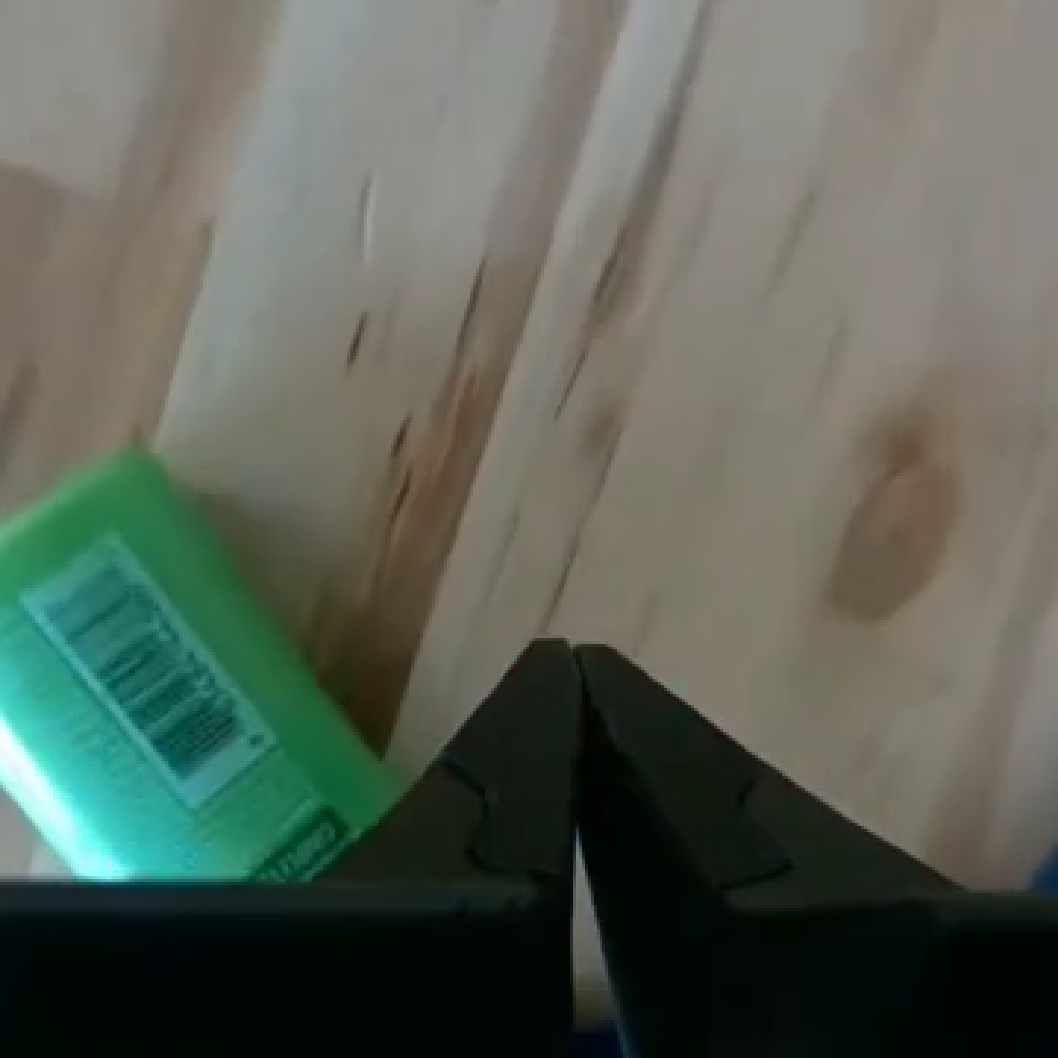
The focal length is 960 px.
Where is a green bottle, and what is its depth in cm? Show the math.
Position in the image: (86, 645)
Edge pixels: (18, 804), (263, 612)
Apparent size = √((263 - 18)² + (804 - 612)²) = 311 px
Real size ≈ 3.6 cm
Distance = focal length × real size / apparent size = 960 × 3.6 / 311 = 11.1 cm
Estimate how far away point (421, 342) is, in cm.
13.6
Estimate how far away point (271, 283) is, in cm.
13.2
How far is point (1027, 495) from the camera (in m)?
0.15
